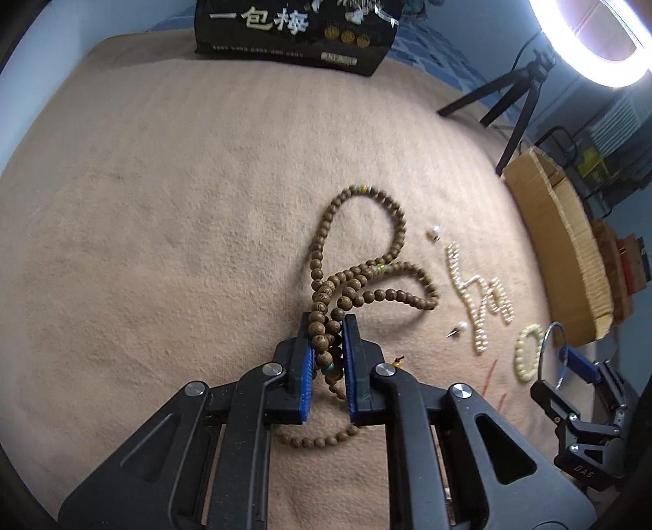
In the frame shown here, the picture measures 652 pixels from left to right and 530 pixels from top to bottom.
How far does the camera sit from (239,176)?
0.157 m

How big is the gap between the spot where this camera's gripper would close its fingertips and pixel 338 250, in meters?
0.049

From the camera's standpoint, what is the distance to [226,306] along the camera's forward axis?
127mm

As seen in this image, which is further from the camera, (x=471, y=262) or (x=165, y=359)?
(x=471, y=262)

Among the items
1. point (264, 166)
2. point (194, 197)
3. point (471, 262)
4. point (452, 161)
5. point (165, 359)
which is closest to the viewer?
point (165, 359)

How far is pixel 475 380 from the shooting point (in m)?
0.151

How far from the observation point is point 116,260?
113 mm

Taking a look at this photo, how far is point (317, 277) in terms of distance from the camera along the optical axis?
14.0cm

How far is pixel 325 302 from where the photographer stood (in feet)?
0.412

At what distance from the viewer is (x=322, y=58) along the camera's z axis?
9.18 inches

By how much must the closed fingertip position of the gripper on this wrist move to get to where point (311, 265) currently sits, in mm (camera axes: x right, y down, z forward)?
(-9, -30, 14)

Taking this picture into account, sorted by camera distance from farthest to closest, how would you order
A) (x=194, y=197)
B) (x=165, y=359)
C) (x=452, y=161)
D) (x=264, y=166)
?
(x=452, y=161) > (x=264, y=166) > (x=194, y=197) > (x=165, y=359)

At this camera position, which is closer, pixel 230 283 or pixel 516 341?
pixel 230 283

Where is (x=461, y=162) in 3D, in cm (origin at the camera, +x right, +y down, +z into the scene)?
(15.7, -11.0, 24.8)

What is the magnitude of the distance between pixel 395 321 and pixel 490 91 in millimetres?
331

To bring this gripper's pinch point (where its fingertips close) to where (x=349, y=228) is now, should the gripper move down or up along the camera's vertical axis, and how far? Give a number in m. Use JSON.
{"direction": "up", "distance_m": 0.054}

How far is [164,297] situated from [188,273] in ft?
0.065

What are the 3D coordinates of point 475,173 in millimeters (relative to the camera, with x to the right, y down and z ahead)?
(177, -101, 250)

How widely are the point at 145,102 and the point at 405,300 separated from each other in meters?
0.279

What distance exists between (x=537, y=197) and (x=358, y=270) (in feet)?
0.847

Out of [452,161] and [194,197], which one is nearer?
[194,197]

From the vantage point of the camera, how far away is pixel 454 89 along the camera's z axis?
35.6cm

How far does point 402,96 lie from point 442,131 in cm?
7.0

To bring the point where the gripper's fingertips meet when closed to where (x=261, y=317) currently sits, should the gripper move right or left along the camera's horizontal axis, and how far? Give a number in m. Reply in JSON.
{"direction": "left", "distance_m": 0.035}

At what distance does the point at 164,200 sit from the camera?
13.6 centimetres

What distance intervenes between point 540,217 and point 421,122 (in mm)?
186

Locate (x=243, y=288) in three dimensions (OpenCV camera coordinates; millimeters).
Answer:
(-46, 17, 133)
